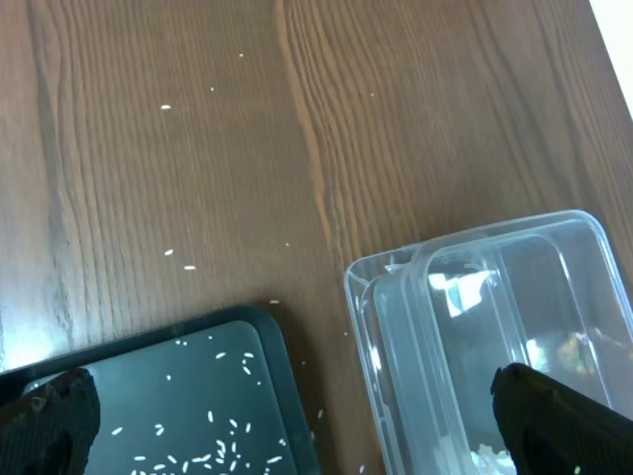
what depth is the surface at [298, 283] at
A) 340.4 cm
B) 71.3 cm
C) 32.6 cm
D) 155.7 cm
C
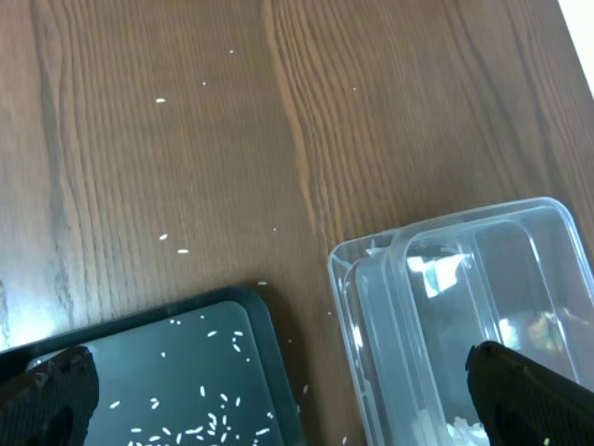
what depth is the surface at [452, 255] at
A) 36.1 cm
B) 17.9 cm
A
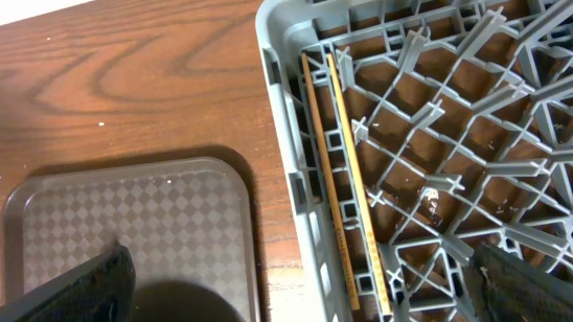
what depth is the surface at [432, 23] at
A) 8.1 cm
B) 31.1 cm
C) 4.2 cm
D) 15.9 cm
B
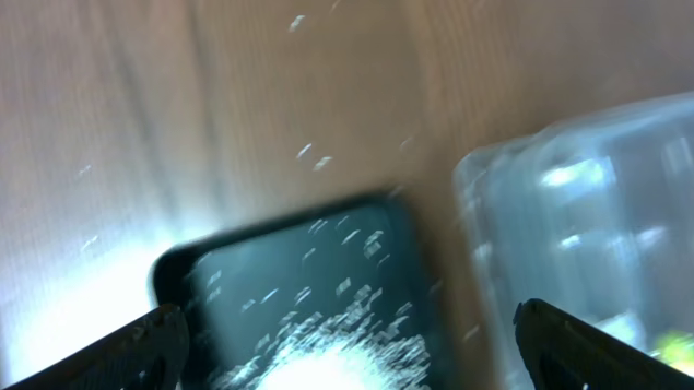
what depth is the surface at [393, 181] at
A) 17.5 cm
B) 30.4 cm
B
